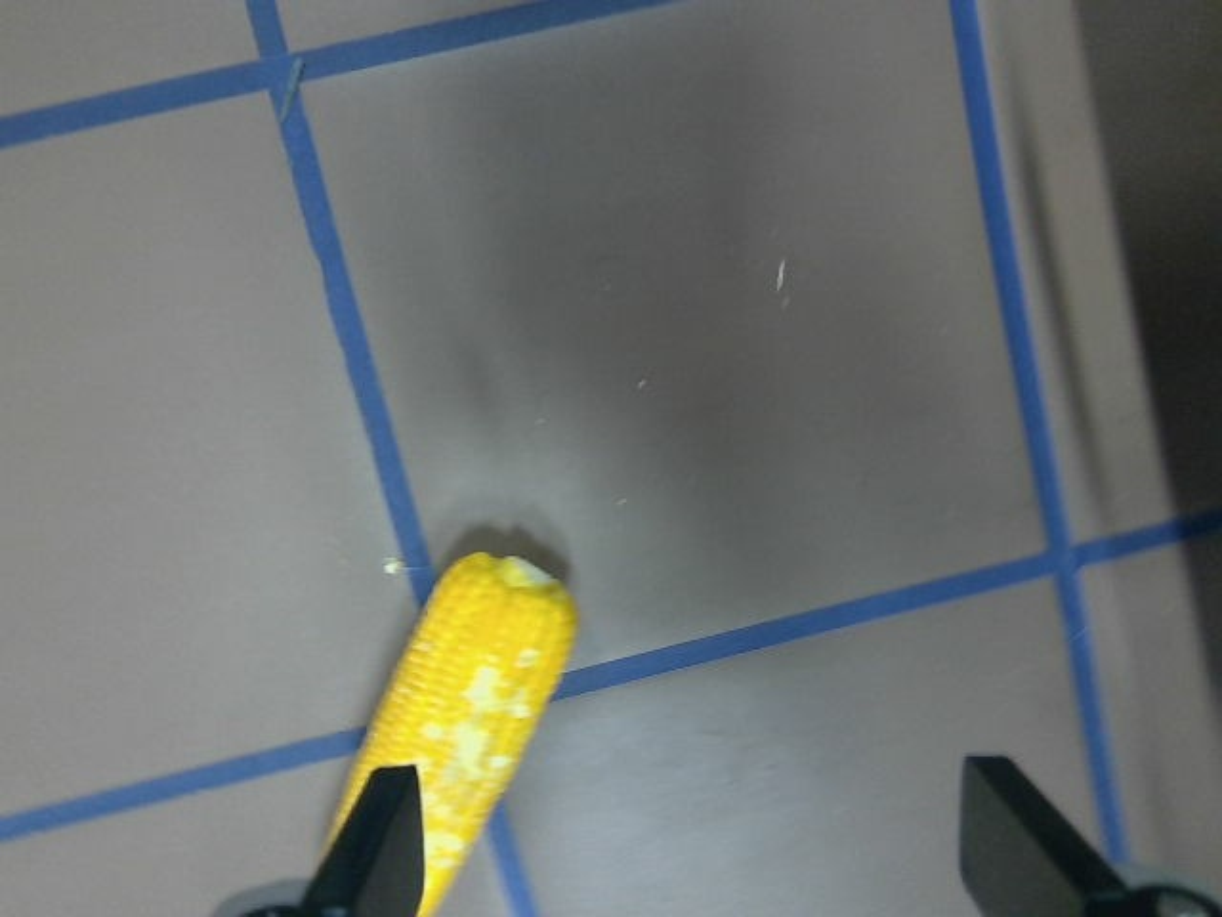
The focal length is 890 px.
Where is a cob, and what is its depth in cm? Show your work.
Location: (482, 667)
Endpoints: (385, 696), (518, 761)
Size in pixels = √((518 - 385)² + (761 - 696)²) = 148 px
Real size ≈ 5.3 cm
Distance from the camera = focal length × real size / size in pixels = 890 × 5.3 / 148 = 31.9 cm
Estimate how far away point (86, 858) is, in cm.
33.9
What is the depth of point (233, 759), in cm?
32.9
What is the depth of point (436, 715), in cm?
30.2
